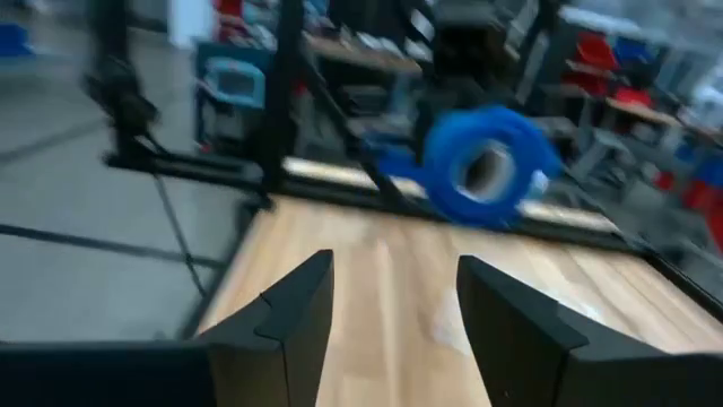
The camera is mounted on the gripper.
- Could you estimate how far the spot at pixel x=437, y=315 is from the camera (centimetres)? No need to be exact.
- Close to 44 cm.
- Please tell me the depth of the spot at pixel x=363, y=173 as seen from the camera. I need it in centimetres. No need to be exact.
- Roughly 75 cm.
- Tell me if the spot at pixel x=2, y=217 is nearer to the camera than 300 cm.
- yes
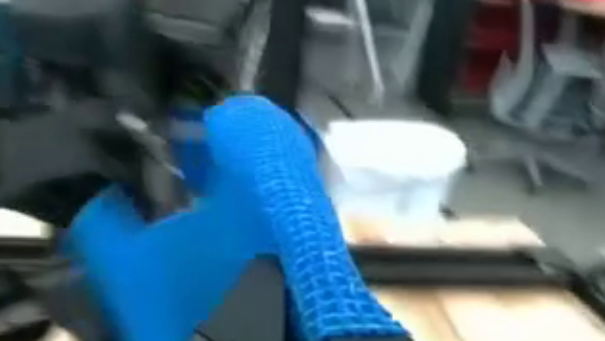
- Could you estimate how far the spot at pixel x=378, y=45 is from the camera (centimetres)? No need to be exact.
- Close to 466 cm.
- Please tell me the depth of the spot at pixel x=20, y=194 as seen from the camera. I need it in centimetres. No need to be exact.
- Roughly 24 cm.
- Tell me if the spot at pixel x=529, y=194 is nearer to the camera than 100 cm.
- no
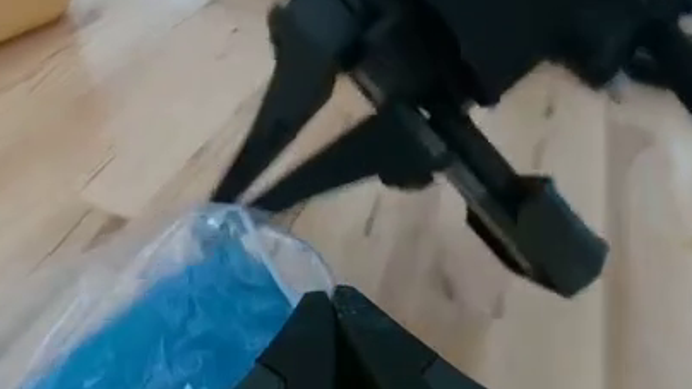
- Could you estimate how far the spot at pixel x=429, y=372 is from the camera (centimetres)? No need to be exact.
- Close to 7 cm.
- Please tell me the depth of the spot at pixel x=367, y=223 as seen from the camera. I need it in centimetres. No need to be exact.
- Roughly 29 cm.
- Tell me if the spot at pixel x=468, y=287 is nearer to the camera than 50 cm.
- yes
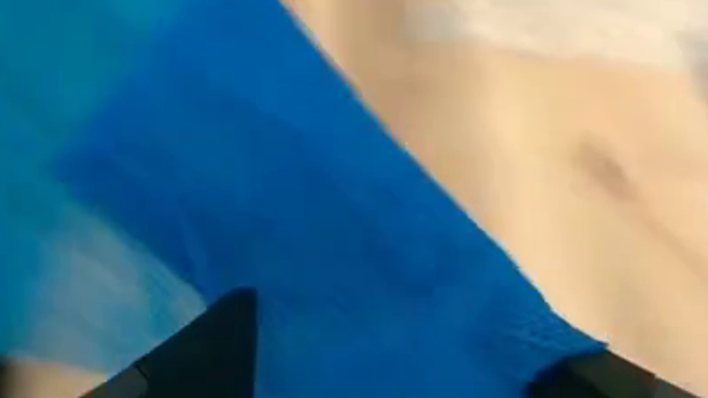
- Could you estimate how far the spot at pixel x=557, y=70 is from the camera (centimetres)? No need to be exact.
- Close to 29 cm.
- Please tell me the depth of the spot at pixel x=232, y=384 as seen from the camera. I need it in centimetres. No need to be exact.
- Roughly 8 cm.
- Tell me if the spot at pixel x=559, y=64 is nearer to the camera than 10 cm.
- no
